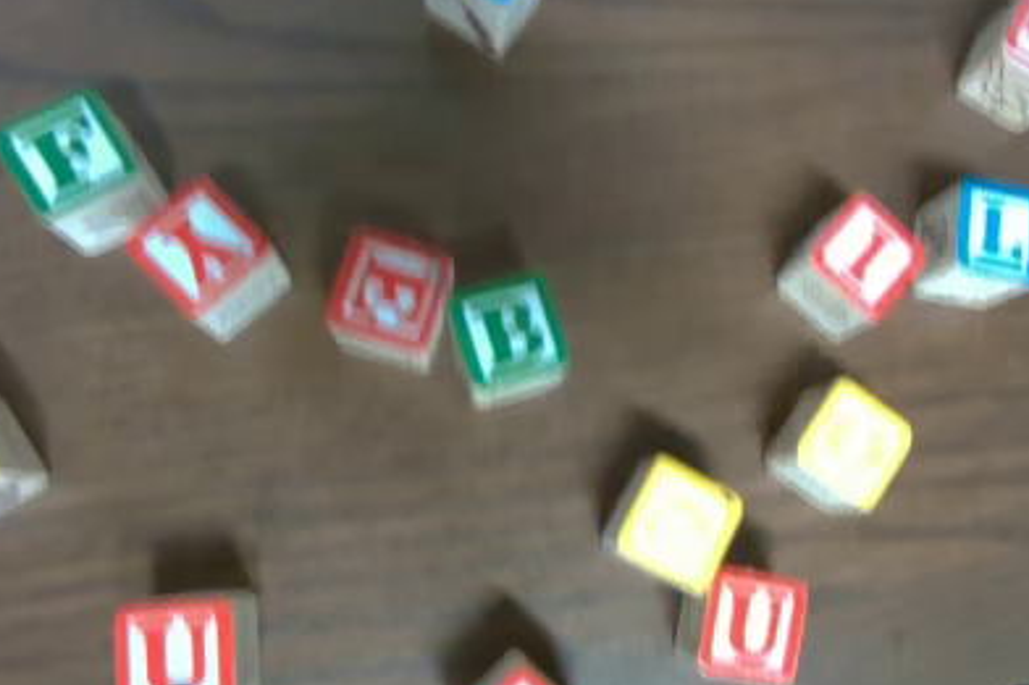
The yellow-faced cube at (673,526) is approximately 0.03 meters in width.
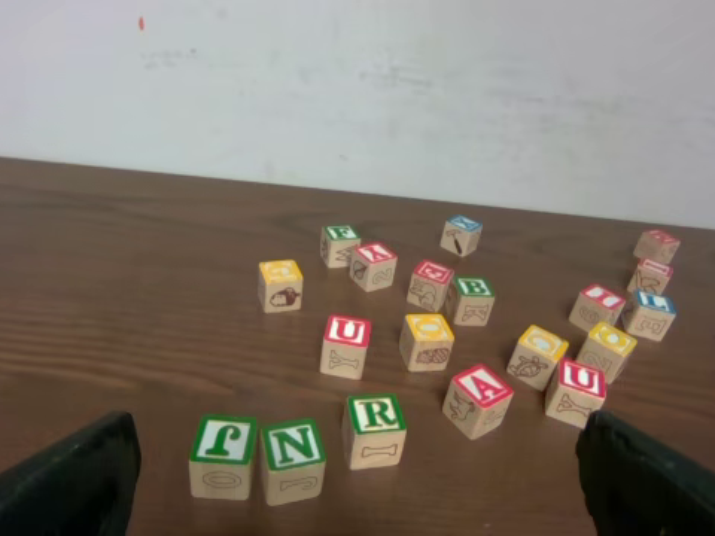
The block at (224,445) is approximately 0.03 meters in width.
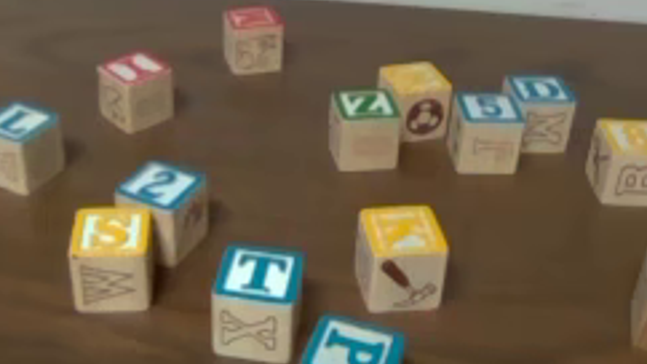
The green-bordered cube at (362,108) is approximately 0.03 meters in width.
